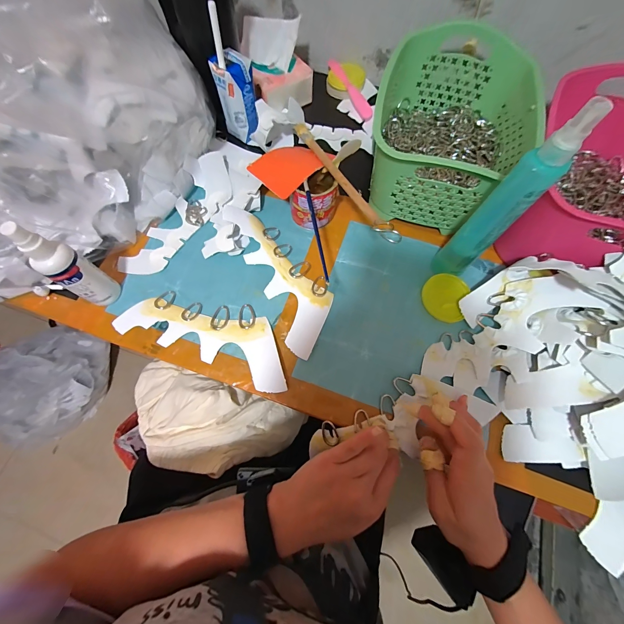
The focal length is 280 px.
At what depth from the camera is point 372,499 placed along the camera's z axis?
0.25 meters

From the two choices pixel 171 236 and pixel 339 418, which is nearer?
pixel 339 418

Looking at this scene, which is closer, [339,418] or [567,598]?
[339,418]

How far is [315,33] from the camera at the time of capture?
494 mm

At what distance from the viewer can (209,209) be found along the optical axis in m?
0.41

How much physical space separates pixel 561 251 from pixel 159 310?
0.49m

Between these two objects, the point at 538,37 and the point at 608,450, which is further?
the point at 538,37

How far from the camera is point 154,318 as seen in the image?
0.35m

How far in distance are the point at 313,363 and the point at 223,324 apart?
12.6 cm

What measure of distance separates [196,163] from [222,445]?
42.9cm

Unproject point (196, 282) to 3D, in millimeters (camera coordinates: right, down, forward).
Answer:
(-158, -41, 379)

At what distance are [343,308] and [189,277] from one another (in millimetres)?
214

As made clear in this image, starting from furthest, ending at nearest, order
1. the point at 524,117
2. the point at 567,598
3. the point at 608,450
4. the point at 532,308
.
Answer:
the point at 567,598 > the point at 524,117 > the point at 532,308 > the point at 608,450

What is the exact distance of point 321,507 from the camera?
248 mm

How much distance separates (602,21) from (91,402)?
1.48m

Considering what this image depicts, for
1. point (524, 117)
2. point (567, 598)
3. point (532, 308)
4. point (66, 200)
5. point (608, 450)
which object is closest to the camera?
point (608, 450)

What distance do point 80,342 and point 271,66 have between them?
1.07 meters

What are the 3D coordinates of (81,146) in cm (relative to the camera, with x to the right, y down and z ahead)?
(-28.8, -20.7, 34.6)

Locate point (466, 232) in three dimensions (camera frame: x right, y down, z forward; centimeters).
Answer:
(17.4, -9.0, 31.2)

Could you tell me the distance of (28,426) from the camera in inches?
34.44

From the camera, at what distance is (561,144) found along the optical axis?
0.700 ft

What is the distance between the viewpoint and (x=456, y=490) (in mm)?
245

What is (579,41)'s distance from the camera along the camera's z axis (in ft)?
1.30
